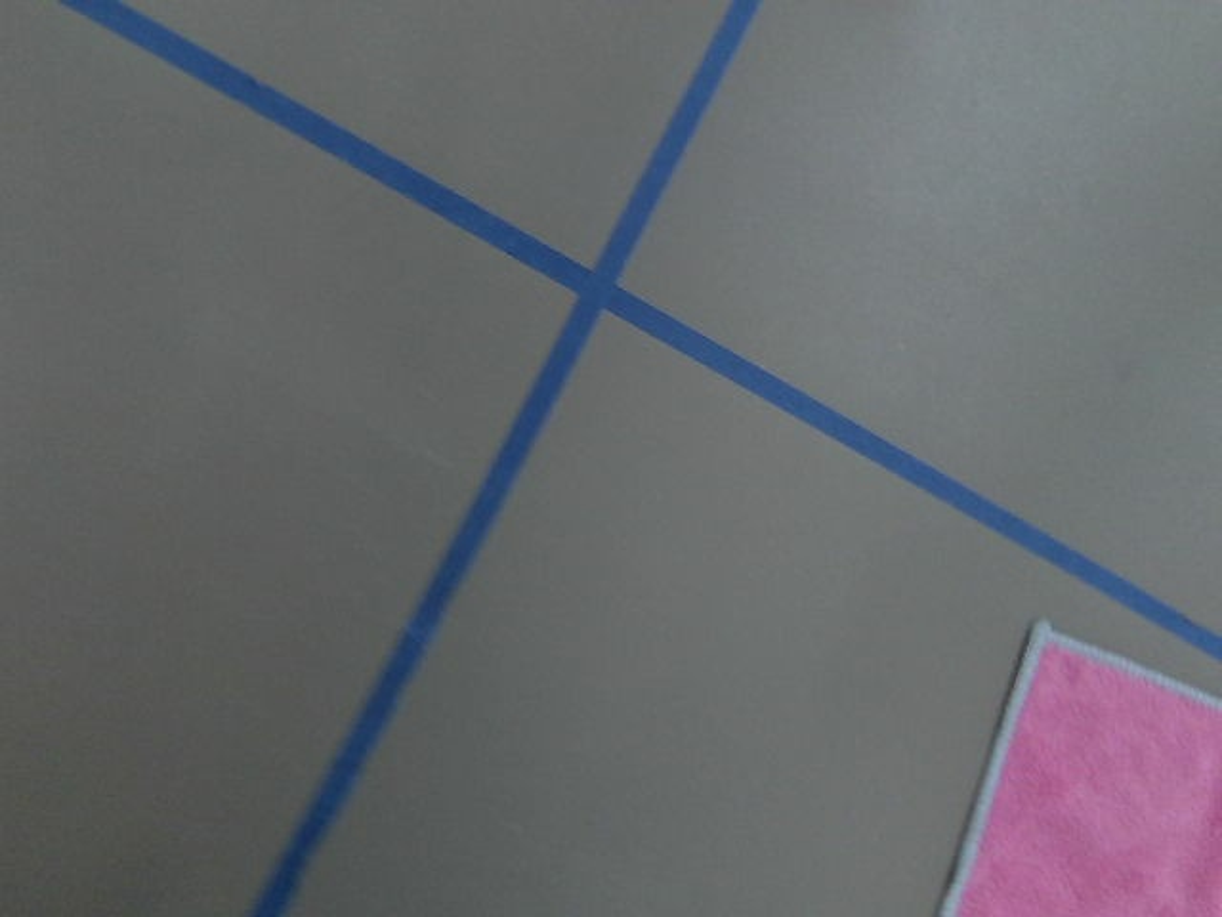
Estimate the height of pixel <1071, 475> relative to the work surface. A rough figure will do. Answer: 0 cm.
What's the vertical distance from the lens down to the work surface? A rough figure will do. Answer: 31 cm.
